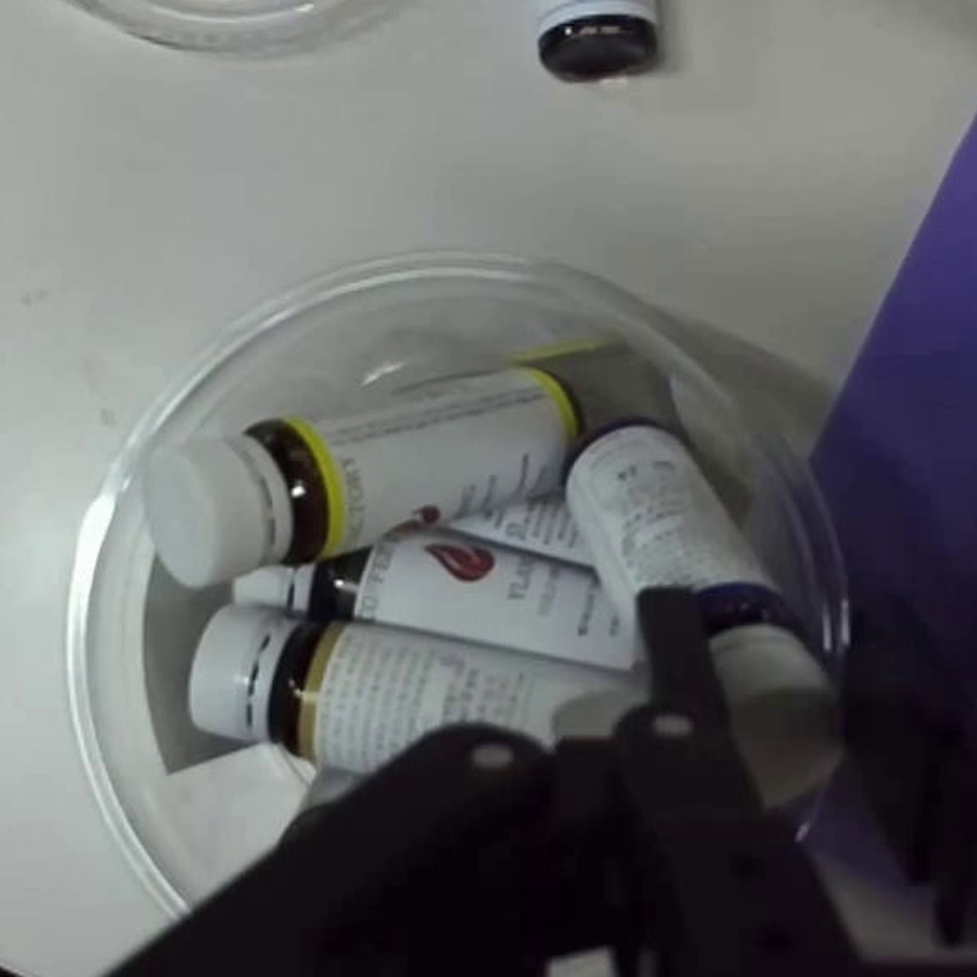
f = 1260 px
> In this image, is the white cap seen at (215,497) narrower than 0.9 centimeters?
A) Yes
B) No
B)
